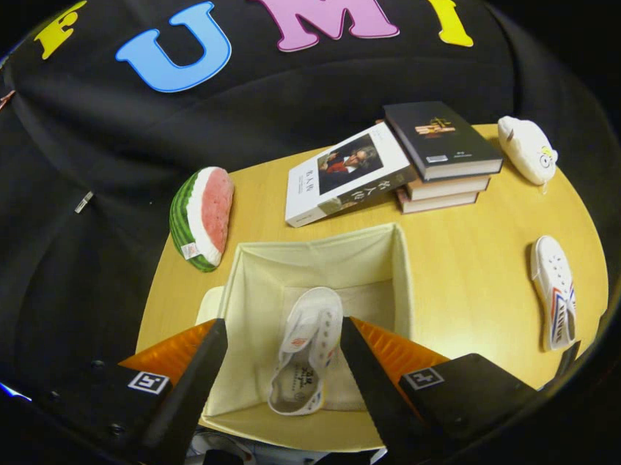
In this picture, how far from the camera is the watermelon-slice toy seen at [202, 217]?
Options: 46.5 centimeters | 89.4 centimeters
46.5 centimeters
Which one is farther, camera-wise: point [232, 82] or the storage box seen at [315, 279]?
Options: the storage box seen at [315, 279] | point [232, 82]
point [232, 82]
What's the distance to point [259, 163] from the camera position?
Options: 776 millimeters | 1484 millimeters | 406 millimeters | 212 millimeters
776 millimeters
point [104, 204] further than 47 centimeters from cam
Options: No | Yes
Yes
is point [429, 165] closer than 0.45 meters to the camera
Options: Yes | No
Yes
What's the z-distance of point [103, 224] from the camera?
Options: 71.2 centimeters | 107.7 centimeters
71.2 centimeters
